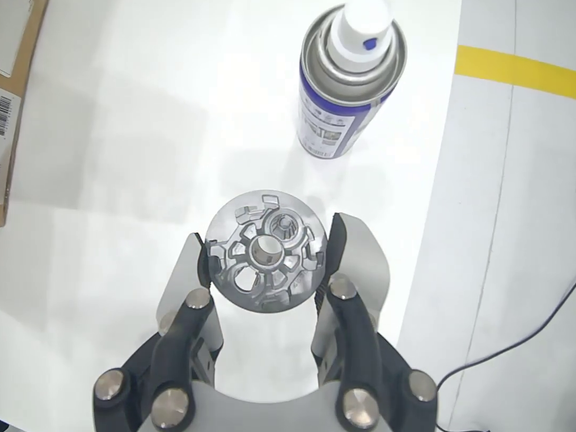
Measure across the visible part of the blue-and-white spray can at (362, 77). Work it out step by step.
Real size ≈ 3.9 cm
Endpoints: (300, 76), (399, 79)
Size in the image = √((399 − 300)² + (79 − 76)²) = 99 px
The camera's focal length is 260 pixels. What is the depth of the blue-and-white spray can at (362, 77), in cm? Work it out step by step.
Depth = focal length × real size ÷ size in the image = 260 × 3.9 ÷ 99 = 10.2 cm
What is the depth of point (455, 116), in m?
0.766
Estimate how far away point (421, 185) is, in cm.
18.7
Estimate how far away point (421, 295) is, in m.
0.755
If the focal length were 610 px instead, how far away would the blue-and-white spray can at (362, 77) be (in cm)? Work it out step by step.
Depth = focal length × real size ÷ size in the image = 610 × 3.9 ÷ 99 = 24.0 cm
